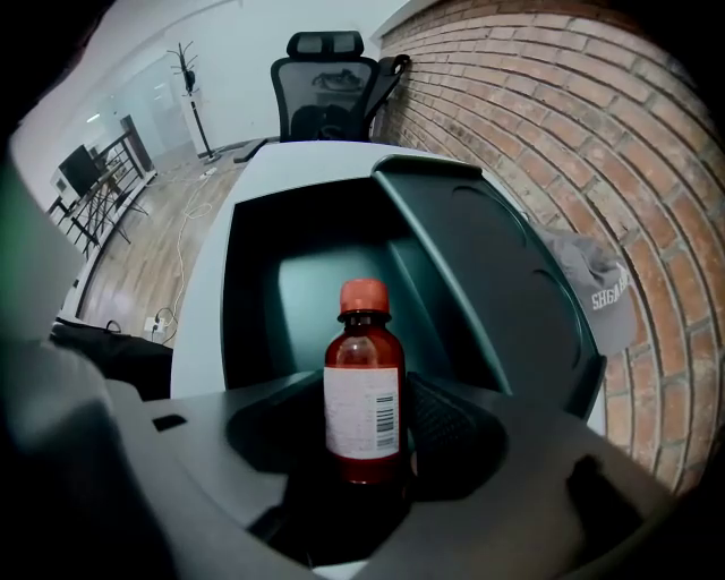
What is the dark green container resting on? The dark green container is on a white table.
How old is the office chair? The photo can't show how old the chair is.
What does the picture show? A wide-angle view from a gripper shows a small red-brown bottle in front of an open dark green container on a white table, with an office chair and a brick wall behind.
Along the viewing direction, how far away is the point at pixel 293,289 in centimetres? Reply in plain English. Close to 14.7 cm.
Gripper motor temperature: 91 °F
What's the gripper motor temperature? 91 °F
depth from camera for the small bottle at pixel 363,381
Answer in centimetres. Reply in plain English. About 7.7 cm from the camera.
